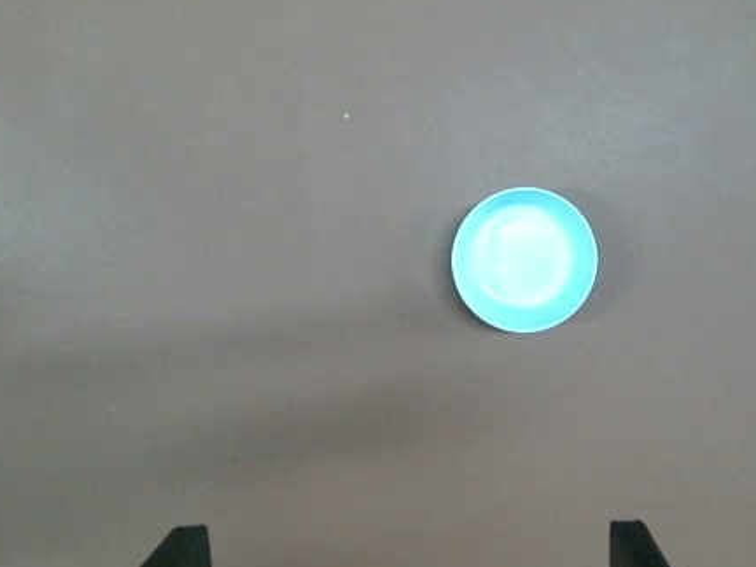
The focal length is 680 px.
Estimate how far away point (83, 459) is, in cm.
63.1
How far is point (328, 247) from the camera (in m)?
0.601
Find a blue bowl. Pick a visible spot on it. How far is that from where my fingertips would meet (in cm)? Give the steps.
Where the fingertips would meet: pixel (411, 534), depth ≈ 16.4 cm
Blue bowl: pixel (524, 249), depth ≈ 58.4 cm
Ahead = object depth - fingertip depth = 58.4 - 16.4 = 42.0 cm
Right of the fingertips ≈ 6.9 cm
Down from the fingertips ≈ -9.3 cm
Total distance = sqrt(ahead^2 + right^2 + down^2) = sqrt(42.0^2 + 6.9^2 + (-9.3)^2) = 43.6 cm
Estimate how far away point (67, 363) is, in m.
0.620
